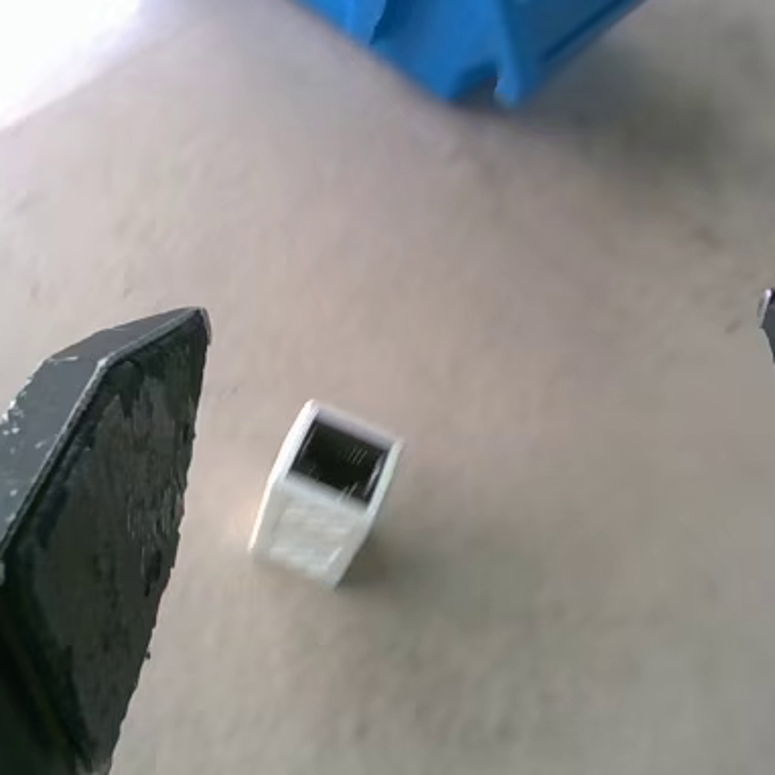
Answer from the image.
Query: How wide must the gripper open to fit around the white coupler?
Result: Something like 1.8 cm.
Query: How far does the camera sit from the white coupler?
Result: Roughly 13.1 cm from the viewpoint.
